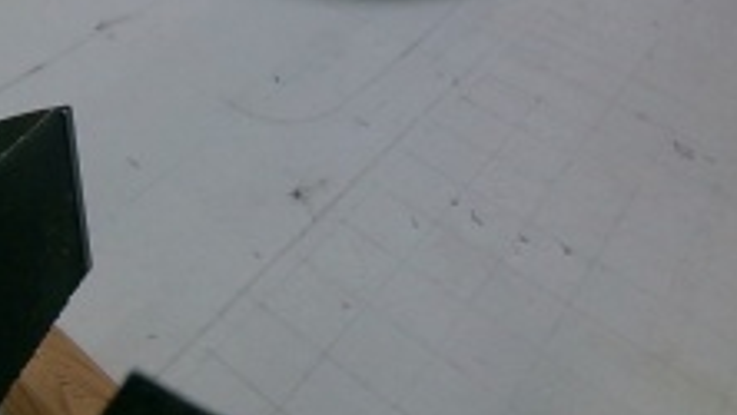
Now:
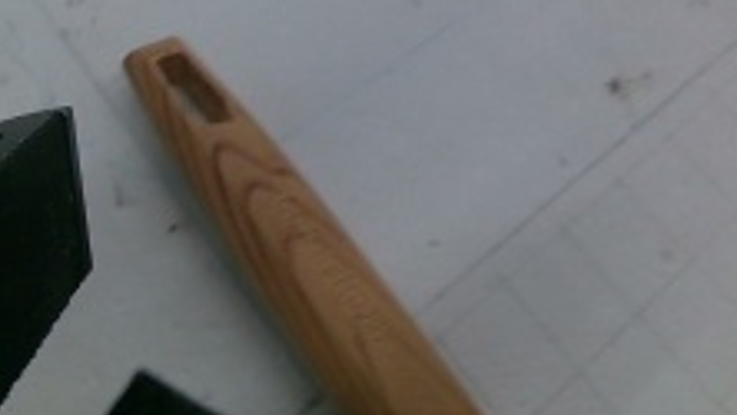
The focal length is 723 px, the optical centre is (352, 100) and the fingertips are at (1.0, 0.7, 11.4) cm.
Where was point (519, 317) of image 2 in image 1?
[225, 377]
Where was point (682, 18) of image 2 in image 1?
[348, 137]
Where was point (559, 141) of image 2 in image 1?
[253, 241]
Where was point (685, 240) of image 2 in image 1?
[360, 292]
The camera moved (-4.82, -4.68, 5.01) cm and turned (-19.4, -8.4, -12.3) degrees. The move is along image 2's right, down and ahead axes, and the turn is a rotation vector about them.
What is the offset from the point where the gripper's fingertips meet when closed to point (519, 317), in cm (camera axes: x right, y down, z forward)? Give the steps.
In image 1: (225, 377)
Lens distortion: small
Corrected for the turn = (225, 377) rotated by (19.4, 8.4, 12.3) degrees = (310, 99)
Disparity in y = 99 - 317 = -218 px
Pixels from centre = 99 - 100 = -1 px
Depth = (focal length * move down - pixels from centre * move ahead) / disparity = (723 * (-4.68) - (-1) * 5.01) / (-218) = (-3383.64 - (-5.01)) / (-218) = -3378.63 / (-218) = 15.5 cm
Right of the camera = (x - centre x) * depth / focal length = (519 - 352) * 15.5 / 723 = 3.6 cm
Down from the camera = (y - centre y) * depth / focal length = (317 - 100) * 15.5 / 723 = 4.7 cm
Offset = (right, down, depth) - fingertips = (3.6, 4.7, 15.5) - (1.0, 0.7, 11.4) = (2.6, 4.0, 4.1) cm
Between the fingers? no
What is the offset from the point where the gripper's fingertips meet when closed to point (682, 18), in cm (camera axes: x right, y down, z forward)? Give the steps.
In image 1: (348, 137)
Lens distortion: small
Corrected for the turn = (348, 137) rotated by (19.4, 8.4, 12.3) degrees = (476, -103)
Disparity in x = 476 - 682 = -206 px
Pixels from centre = 476 - 352 = 124 px
Depth = (focal length * move right - pixels from centre * move ahead) / disparity = (723 * (-4.82) - 124 * 5.01) / (-206) = (-3484.86 - 621.24) / (-206) = -4106.1 / (-206) = 19.9 cm
Right of the camera = (x - centre x) * depth / focal length = (682 - 352) * 19.9 / 723 = 9.1 cm
Down from the camera = (y - centre y) * depth / focal length = (18 - 100) * 19.9 / 723 = -2.3 cm
Offset = (right, down, depth) - fingertips = (9.1, -2.3, 19.9) - (1.0, 0.7, 11.4) = (8.1, -3.0, 8.5) cm
Between the fingers? no
